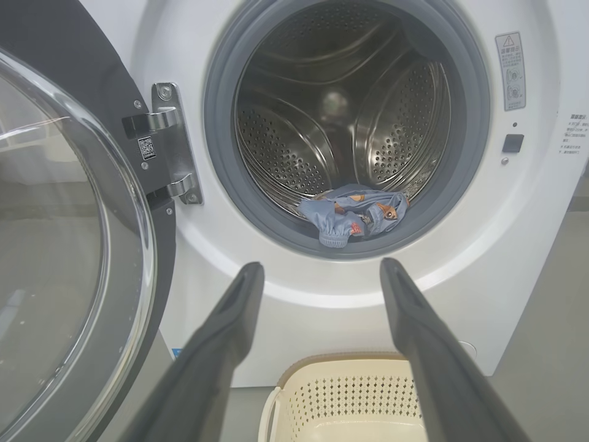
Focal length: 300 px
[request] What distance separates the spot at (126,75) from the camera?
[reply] 29.2 cm
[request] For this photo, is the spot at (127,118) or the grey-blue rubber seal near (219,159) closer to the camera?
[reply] The spot at (127,118)
